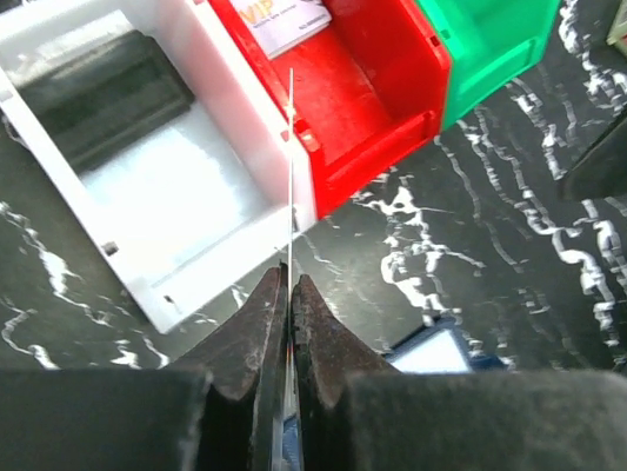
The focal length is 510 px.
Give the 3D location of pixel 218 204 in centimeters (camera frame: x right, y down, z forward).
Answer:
(-6.5, -2.1, 34.3)

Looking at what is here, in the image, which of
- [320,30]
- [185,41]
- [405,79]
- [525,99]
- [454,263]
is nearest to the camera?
[185,41]

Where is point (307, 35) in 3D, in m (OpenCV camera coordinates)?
(-0.004, -0.147, 0.370)

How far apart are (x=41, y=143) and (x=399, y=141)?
0.725 feet

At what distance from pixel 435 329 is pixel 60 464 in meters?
0.379

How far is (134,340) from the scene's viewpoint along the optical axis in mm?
319

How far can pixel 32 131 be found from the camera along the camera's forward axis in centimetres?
23.9

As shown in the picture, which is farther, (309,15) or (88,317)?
(309,15)

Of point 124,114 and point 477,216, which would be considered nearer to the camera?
point 124,114

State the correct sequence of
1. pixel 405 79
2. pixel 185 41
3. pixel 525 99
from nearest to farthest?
pixel 185 41
pixel 405 79
pixel 525 99

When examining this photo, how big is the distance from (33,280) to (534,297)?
1.249 ft

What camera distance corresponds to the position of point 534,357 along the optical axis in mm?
429

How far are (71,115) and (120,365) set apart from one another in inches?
6.17

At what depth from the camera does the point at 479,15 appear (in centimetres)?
42.3

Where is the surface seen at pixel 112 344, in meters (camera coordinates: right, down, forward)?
(-0.126, 0.068, 0.315)

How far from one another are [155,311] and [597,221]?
396mm

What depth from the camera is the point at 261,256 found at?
1.047 ft

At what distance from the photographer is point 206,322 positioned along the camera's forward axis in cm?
33.6

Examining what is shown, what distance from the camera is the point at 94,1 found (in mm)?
257

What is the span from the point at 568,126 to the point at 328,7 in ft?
0.814

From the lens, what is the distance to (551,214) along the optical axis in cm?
44.8

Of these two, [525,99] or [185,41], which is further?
[525,99]

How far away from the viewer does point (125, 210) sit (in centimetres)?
32.1
